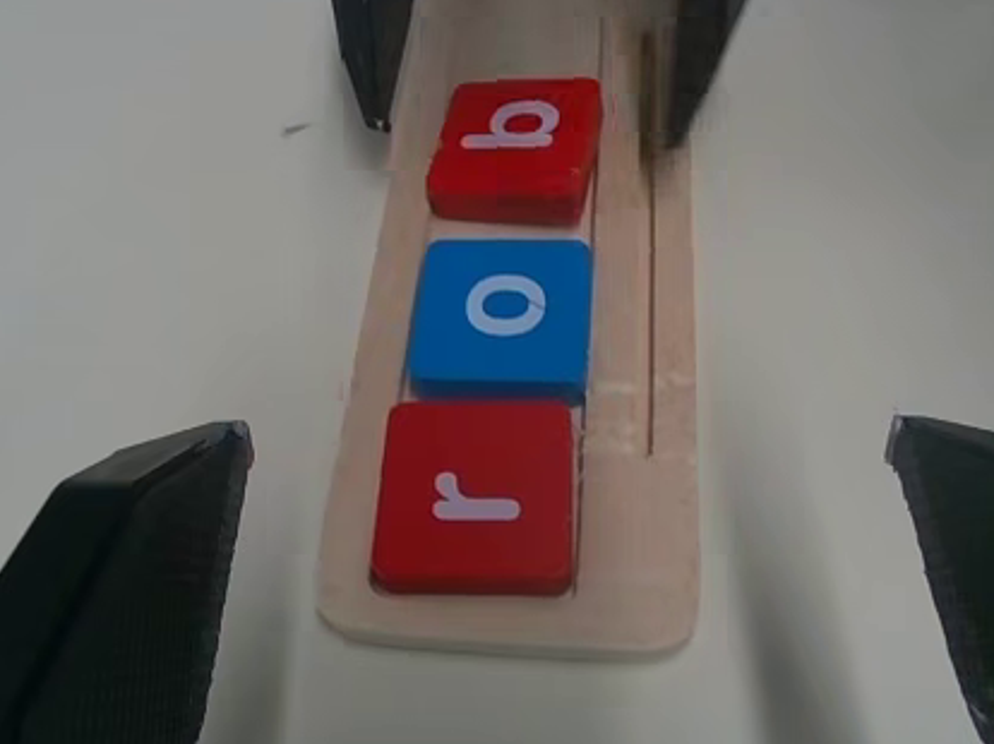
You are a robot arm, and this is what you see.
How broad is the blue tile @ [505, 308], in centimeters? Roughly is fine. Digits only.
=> 3
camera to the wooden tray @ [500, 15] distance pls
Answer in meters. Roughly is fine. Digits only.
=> 0.20
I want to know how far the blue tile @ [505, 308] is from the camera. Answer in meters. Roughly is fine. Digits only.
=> 0.15
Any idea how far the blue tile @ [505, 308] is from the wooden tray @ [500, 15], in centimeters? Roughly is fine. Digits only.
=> 8
